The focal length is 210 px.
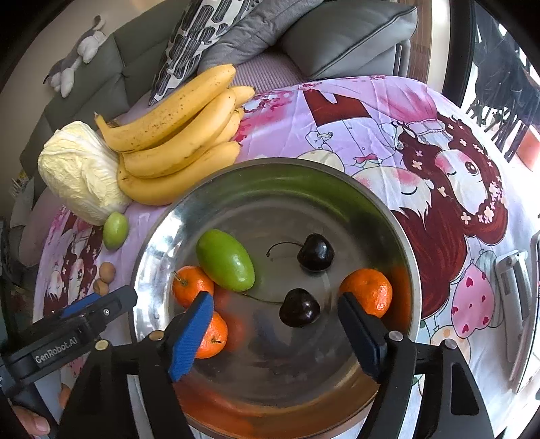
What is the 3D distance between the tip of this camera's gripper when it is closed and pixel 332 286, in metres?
0.050

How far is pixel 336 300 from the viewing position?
0.487 feet

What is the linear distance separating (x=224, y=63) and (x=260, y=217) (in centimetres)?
43.7

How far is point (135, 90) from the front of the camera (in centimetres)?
64.2

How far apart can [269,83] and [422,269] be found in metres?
0.411

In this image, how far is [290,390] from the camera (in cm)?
12.6

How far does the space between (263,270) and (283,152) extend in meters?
0.138

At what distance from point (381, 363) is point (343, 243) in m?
0.111

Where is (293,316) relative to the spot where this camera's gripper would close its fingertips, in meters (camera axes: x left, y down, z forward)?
(-0.013, 0.017, 0.006)

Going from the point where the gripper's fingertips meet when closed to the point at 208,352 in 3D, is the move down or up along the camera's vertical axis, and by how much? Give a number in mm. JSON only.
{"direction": "down", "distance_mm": 44}

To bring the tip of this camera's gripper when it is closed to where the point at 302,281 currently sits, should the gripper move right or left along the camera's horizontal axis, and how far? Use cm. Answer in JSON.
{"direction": "right", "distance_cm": 2.2}

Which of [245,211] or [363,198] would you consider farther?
[245,211]

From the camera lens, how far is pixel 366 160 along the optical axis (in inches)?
7.48

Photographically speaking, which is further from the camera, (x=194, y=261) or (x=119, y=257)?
(x=119, y=257)

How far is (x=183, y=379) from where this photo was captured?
13.5 centimetres

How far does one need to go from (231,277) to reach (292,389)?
0.100m

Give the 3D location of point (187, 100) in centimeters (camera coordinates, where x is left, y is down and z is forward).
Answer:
(9.3, -14.8, 17.3)

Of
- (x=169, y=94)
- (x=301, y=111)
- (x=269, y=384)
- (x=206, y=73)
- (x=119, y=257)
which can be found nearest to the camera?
(x=269, y=384)

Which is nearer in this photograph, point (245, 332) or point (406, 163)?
point (245, 332)

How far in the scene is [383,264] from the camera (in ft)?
0.449

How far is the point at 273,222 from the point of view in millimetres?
187

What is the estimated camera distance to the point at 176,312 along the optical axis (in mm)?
170

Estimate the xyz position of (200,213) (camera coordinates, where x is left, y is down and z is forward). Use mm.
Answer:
(72, -24, 195)

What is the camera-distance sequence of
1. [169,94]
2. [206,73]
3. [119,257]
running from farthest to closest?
[169,94]
[119,257]
[206,73]

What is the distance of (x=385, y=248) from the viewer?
135 millimetres

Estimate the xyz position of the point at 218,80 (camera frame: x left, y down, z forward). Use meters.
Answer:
(0.061, -0.173, 0.174)

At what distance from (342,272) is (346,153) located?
0.129 metres
